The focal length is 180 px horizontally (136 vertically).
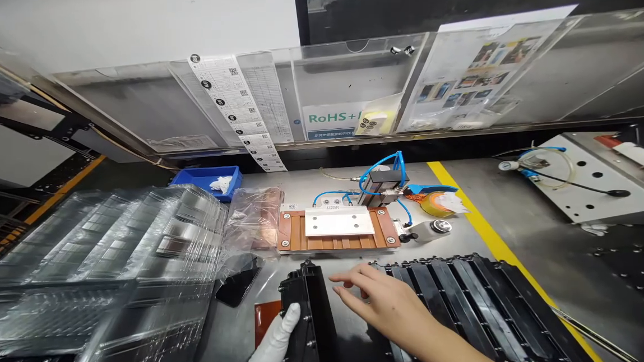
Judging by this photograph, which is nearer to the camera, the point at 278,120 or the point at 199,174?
the point at 278,120

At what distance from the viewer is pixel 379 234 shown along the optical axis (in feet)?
1.52

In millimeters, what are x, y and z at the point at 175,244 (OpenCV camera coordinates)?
(-335, 191, 381)

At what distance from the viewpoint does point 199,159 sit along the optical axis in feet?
3.57

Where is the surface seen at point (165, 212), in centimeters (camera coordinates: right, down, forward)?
(-42.2, 11.1, 44.5)

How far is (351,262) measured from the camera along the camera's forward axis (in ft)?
1.74

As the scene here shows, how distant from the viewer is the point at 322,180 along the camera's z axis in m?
0.72

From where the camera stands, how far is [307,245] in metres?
0.45

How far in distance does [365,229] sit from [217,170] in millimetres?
615

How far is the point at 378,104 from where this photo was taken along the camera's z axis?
17.89 inches

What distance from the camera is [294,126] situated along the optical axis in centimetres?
50.8

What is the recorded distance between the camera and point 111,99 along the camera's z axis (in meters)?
0.39

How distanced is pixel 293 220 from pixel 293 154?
135.3 cm

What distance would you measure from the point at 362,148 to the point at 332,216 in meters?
1.51

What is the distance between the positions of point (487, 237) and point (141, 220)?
92.2 cm

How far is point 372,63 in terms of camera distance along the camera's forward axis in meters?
0.37

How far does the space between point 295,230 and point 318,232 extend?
0.226ft

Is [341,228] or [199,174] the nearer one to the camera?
[341,228]

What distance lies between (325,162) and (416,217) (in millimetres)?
1375

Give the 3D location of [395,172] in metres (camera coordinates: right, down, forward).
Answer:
(0.175, -0.028, 0.438)
